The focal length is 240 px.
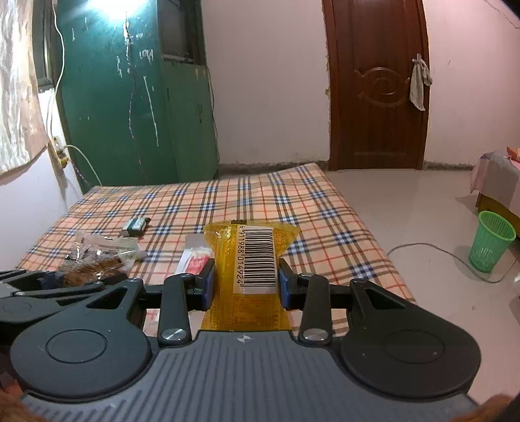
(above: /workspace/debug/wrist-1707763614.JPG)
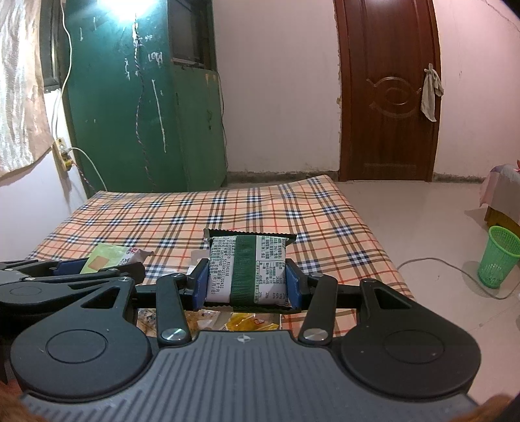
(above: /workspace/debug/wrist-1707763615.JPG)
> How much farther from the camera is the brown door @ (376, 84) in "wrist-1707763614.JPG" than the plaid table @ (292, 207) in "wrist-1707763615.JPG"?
828 millimeters
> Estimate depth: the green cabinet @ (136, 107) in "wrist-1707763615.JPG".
844 millimeters
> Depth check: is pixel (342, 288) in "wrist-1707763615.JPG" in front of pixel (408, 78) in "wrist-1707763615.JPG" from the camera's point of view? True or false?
true
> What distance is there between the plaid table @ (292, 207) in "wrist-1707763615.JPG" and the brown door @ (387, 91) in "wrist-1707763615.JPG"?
1475 millimeters
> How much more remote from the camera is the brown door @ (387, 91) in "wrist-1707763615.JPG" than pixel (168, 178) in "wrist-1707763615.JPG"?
432 millimeters
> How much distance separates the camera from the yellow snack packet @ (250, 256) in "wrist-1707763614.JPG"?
127 millimeters
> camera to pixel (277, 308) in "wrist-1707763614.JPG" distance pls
110 millimeters
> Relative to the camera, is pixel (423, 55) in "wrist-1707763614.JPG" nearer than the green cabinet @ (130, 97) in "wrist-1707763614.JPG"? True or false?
false
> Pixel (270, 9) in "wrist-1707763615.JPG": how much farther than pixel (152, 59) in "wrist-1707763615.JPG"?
468 millimeters
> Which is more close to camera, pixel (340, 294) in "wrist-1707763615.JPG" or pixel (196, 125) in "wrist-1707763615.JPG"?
pixel (340, 294) in "wrist-1707763615.JPG"
